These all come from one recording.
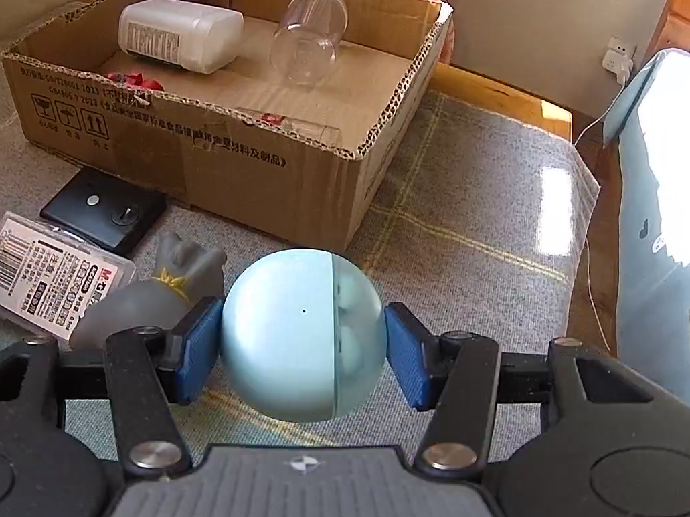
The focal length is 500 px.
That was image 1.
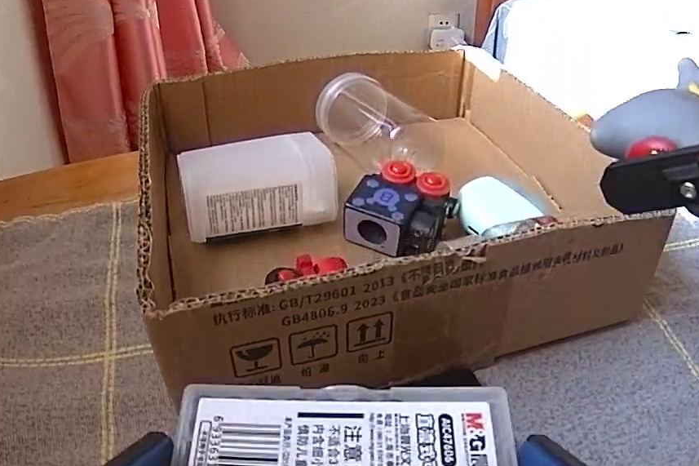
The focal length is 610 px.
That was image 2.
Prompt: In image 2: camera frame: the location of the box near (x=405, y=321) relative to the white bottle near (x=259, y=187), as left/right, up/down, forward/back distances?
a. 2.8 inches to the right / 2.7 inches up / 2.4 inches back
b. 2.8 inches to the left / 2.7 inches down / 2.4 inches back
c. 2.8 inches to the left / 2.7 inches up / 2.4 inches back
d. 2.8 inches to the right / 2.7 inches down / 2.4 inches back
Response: d

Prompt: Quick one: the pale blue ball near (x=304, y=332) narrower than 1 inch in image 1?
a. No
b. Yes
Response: a

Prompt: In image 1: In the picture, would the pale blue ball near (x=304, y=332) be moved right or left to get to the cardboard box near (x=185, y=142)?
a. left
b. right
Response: a

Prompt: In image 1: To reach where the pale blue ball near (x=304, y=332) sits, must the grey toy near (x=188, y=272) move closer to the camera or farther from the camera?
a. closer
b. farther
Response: a

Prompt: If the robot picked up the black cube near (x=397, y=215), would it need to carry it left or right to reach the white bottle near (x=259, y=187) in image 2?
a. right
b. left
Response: b

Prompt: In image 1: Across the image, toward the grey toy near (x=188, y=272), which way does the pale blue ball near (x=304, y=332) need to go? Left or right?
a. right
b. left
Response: b

